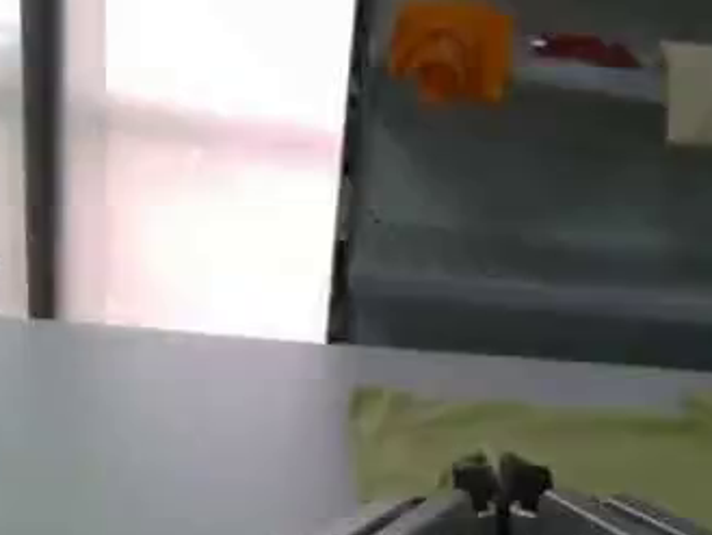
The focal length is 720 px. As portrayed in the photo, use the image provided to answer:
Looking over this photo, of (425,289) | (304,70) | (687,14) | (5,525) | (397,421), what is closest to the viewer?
(5,525)

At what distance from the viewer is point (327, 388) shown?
0.52m

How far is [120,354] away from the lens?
557 mm

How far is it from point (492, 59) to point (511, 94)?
38.6cm

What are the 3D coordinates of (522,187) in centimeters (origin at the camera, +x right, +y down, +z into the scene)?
(35.7, -17.0, 149.1)

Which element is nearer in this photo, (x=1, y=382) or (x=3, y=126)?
(x=1, y=382)

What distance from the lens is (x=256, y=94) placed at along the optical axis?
5.473 feet

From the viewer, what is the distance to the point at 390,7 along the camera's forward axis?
1.45 m

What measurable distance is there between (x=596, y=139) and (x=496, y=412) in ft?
3.67

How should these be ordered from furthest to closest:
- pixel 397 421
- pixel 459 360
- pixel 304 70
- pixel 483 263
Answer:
pixel 304 70
pixel 483 263
pixel 459 360
pixel 397 421

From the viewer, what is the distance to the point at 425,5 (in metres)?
1.08

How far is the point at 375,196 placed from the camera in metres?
1.50

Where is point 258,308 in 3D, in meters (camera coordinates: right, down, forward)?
(-0.227, 0.101, 1.776)

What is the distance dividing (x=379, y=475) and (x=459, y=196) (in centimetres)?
114.4

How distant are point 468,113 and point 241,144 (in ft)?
1.77

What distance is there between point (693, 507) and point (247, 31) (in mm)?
1480

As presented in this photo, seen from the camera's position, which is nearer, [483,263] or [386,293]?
[386,293]

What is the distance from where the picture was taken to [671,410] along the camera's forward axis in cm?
53.0

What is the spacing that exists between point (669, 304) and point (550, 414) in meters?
0.77

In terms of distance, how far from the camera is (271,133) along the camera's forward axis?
5.529ft

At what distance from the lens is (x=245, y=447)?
43.1cm

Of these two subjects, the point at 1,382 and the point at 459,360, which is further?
the point at 459,360

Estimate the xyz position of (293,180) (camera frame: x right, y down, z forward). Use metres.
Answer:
(-0.137, -0.199, 1.707)
